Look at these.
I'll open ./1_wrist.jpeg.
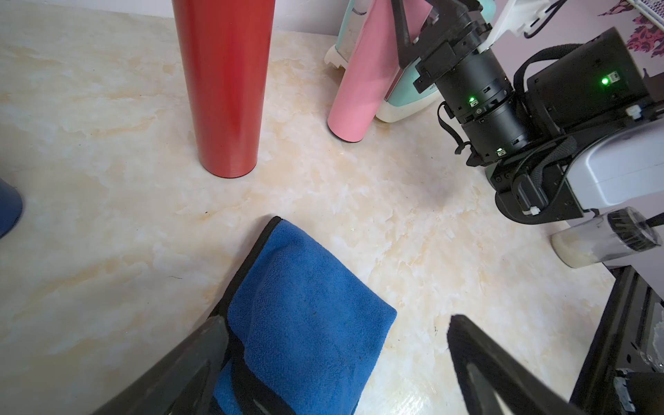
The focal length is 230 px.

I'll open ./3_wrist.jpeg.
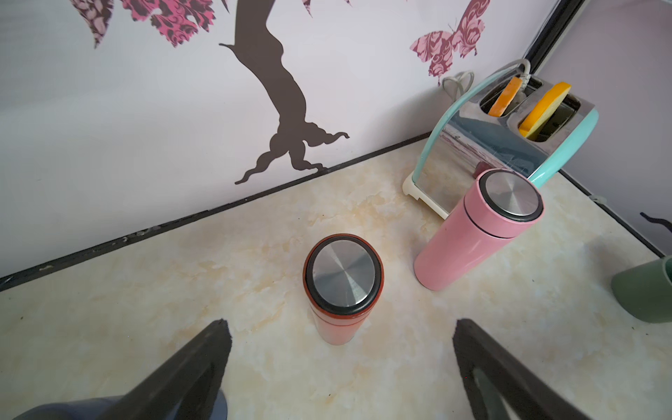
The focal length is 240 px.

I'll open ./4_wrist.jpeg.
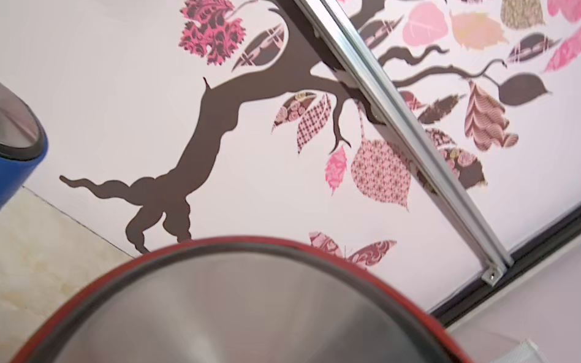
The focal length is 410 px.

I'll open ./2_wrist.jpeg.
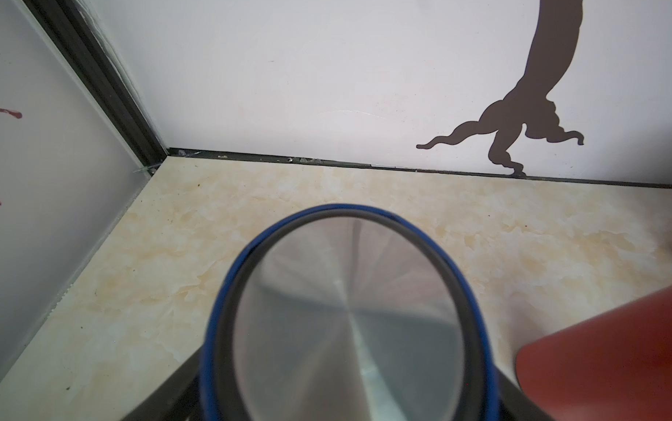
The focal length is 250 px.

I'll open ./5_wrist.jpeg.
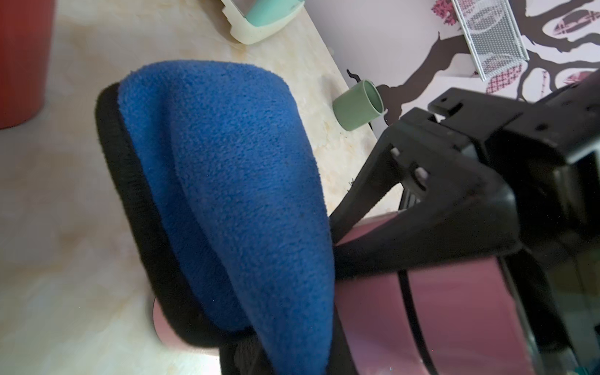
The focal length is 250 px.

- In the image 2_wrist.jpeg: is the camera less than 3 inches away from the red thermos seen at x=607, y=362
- Nope
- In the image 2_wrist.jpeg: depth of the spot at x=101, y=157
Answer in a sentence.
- Relative to the camera, the spot at x=101, y=157 sits at a depth of 13.9 inches.
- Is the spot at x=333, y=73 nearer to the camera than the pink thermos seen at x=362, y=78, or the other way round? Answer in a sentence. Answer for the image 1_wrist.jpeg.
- Of the spot at x=333, y=73 and the pink thermos seen at x=362, y=78, the one nearer the lens is the pink thermos seen at x=362, y=78.
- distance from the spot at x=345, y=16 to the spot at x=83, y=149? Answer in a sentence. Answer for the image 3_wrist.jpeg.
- Taking depth into account, the spot at x=345, y=16 and the spot at x=83, y=149 are 15.4 inches apart.
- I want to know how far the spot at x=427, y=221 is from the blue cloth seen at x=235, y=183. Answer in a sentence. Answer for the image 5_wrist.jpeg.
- The spot at x=427, y=221 and the blue cloth seen at x=235, y=183 are 2.3 inches apart.
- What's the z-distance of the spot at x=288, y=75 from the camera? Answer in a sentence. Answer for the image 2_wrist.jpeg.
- The camera sees the spot at x=288, y=75 at a depth of 13.0 inches.
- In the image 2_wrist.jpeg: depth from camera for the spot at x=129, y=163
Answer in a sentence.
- Measured from the camera, the spot at x=129, y=163 is 15.7 inches away.
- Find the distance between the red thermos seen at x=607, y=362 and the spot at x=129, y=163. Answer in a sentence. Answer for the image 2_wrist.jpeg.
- Measured point to point, the red thermos seen at x=607, y=362 and the spot at x=129, y=163 are 23.2 inches apart.
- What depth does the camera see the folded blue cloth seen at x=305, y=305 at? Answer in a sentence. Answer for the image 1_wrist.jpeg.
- Relative to the camera, the folded blue cloth seen at x=305, y=305 sits at a depth of 7.9 inches.
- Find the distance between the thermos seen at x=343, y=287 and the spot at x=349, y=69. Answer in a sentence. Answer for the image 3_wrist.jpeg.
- Going straight from the thermos seen at x=343, y=287 to the spot at x=349, y=69 covers 13.7 inches.
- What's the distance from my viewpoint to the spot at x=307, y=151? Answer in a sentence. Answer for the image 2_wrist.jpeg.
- Judging by eye, the spot at x=307, y=151 is 16.4 inches from the camera.
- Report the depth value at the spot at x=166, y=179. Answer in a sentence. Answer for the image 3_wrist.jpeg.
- The spot at x=166, y=179 appears at a camera distance of 15.5 inches.
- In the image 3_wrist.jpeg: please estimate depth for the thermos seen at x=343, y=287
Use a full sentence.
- The distance from the camera to the thermos seen at x=343, y=287 comes out to 6.8 inches.
